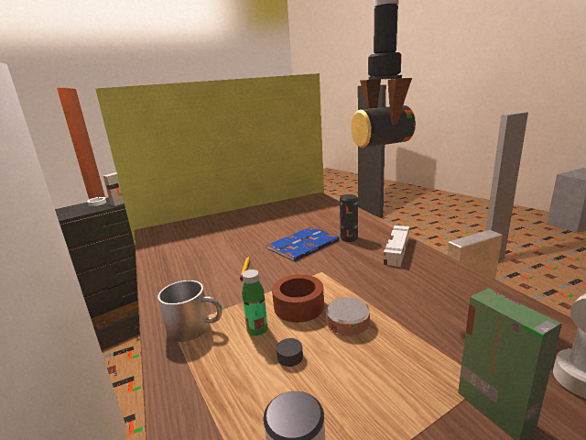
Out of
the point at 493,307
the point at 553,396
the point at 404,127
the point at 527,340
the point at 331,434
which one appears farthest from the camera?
the point at 404,127

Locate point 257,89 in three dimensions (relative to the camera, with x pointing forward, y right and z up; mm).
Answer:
(1304, -129, 477)

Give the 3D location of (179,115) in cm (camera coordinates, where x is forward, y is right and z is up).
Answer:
(122.4, -39.2, 35.7)

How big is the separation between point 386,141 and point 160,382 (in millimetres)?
604

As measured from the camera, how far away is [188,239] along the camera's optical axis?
3.809 feet

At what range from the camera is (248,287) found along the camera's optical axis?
660 millimetres

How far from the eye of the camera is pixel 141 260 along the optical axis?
1039mm

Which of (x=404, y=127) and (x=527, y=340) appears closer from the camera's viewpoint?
(x=527, y=340)

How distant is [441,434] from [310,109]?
3.896ft

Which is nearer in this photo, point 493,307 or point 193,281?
point 493,307

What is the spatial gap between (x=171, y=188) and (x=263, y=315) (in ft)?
2.537

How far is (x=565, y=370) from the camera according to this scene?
525mm

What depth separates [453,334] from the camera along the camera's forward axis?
2.163ft

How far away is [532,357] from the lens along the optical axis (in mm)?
416

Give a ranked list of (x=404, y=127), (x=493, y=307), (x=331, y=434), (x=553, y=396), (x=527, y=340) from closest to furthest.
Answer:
(x=527, y=340) < (x=493, y=307) < (x=331, y=434) < (x=553, y=396) < (x=404, y=127)

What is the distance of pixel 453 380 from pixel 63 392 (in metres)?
0.902

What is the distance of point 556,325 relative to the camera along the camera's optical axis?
0.410 m

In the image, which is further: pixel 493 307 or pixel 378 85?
pixel 378 85

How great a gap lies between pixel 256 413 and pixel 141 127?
997 mm

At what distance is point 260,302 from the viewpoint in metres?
0.671

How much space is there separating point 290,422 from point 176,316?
0.368 m

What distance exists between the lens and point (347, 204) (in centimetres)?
101.5

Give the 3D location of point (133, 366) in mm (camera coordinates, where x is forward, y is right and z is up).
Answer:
(1856, -832, -761)
